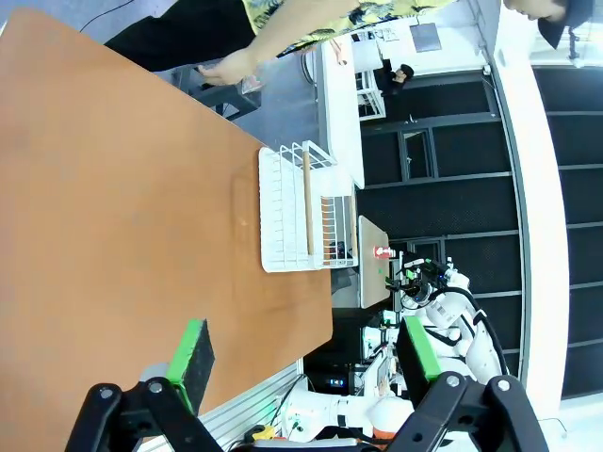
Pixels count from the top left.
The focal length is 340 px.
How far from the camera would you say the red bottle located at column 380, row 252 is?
It's 247.1 cm away.
